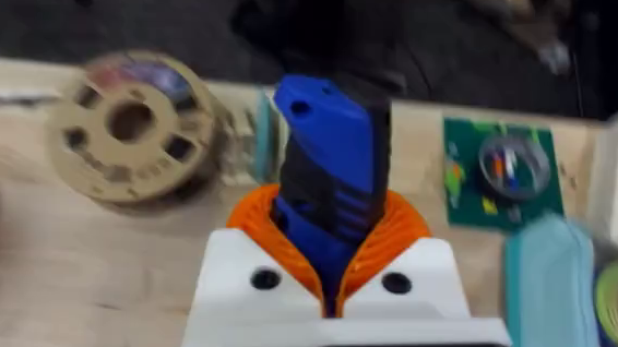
Point (249, 70) or point (102, 168): which one is farther away from the camera? Reply in plain English.
=> Of point (249, 70) and point (102, 168), the one farther from the camera is point (249, 70).
Identify the one closer to the camera: point (75, 44) or point (539, 241). Reply in plain English.
=> From the camera's viewpoint, the closer of point (75, 44) and point (539, 241) is point (539, 241).
How distant is point (126, 169) from point (249, 70)? Report lengths in centimetres. Reply in plain English.
=> distance from point (249, 70) to point (126, 169) is roughly 106.6 centimeters
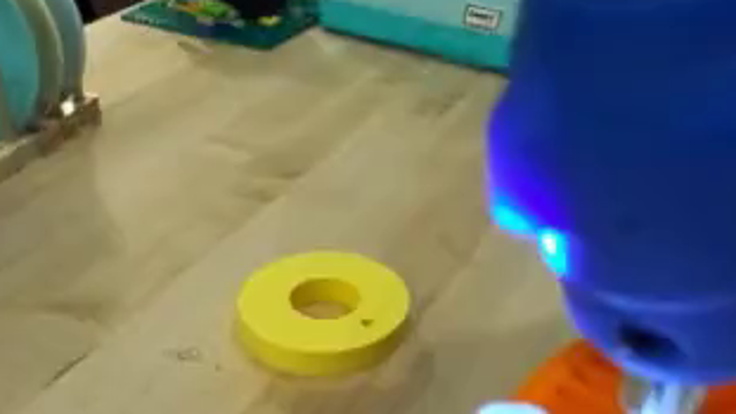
Point (233, 391) or point (339, 176): which one is farther away from the camera? Reply in plain English.
=> Of point (233, 391) and point (339, 176), the one farther from the camera is point (339, 176).
Identify the one closer to the camera: point (216, 185) or point (491, 285). Reply in plain English.
=> From the camera's viewpoint, the closer of point (216, 185) and point (491, 285) is point (491, 285).
How distant is point (10, 110) from point (233, 391)? Report lengths in centimetres. Reply in plain English.
=> distance from point (233, 391) to point (10, 110) is roughly 29.3 centimeters
